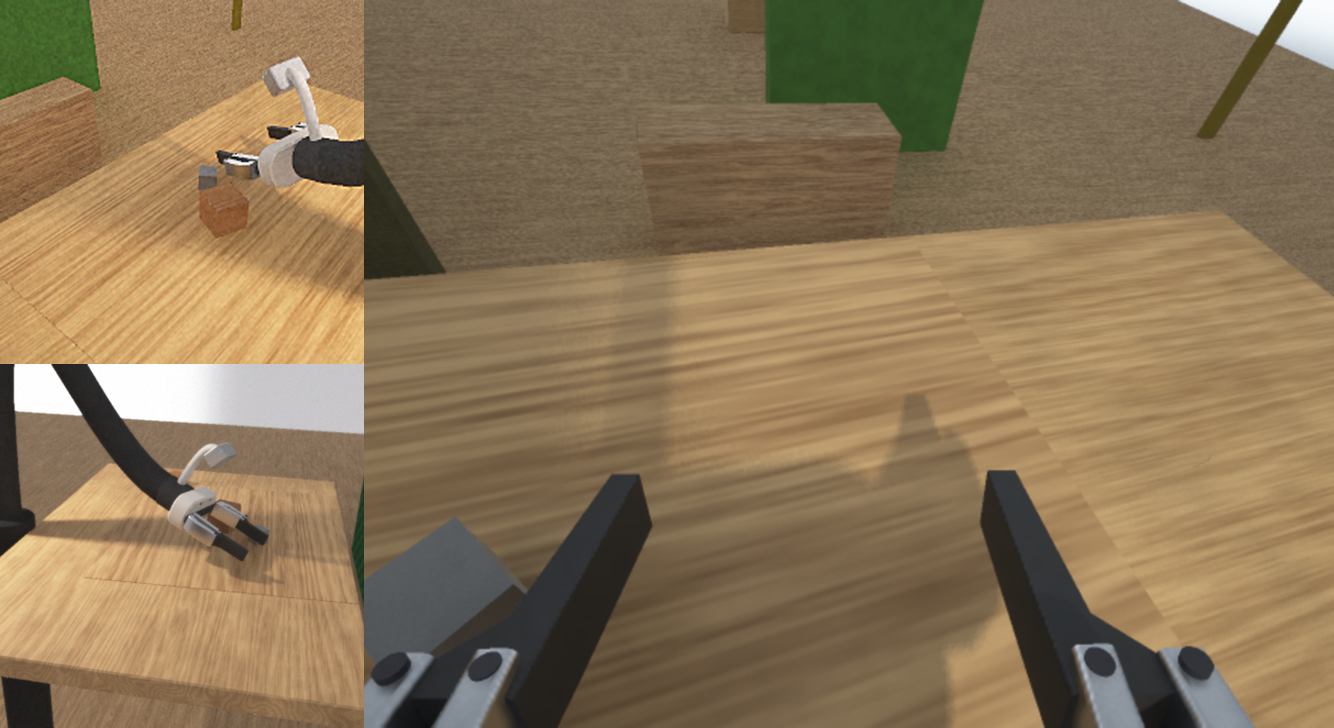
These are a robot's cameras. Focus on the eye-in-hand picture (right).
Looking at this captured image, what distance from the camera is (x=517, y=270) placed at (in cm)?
21.3

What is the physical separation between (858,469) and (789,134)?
1.21 meters

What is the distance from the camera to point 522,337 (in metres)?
0.19

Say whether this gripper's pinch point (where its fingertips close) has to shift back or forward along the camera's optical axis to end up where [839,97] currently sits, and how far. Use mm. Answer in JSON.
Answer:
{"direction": "forward", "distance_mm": 1615}

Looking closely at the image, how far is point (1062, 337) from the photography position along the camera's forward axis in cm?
22.3

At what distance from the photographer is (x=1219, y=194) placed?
2027 mm

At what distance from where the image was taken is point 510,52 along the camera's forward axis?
2.19 m

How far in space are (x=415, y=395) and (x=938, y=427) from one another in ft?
0.58

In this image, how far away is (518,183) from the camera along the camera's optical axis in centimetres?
155.9

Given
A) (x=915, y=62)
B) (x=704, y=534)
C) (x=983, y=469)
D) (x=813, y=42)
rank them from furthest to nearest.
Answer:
(x=915, y=62), (x=813, y=42), (x=983, y=469), (x=704, y=534)

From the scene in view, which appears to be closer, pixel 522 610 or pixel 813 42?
pixel 522 610

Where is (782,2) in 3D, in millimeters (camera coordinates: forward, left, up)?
(1492, 194, 1065)

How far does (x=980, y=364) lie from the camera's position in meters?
0.21

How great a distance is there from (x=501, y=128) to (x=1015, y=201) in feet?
5.97

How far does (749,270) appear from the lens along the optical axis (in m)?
0.23

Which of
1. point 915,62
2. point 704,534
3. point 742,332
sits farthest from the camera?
point 915,62

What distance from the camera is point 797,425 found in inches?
6.94

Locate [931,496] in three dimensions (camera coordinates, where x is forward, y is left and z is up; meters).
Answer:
(0.164, -0.027, -0.043)

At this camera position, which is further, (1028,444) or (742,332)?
(742,332)

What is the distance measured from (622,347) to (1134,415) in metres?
0.20

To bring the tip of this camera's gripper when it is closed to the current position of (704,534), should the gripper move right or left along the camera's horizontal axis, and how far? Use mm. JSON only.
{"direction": "left", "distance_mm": 33}

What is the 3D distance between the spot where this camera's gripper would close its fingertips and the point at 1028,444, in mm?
90

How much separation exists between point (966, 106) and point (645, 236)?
165.6cm

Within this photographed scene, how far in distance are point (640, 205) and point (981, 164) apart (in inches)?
49.82

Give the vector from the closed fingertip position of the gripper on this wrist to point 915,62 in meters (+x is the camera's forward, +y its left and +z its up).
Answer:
(1.599, -0.234, 1.061)

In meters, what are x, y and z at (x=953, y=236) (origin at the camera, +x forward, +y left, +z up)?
(0.266, -0.054, 0.066)
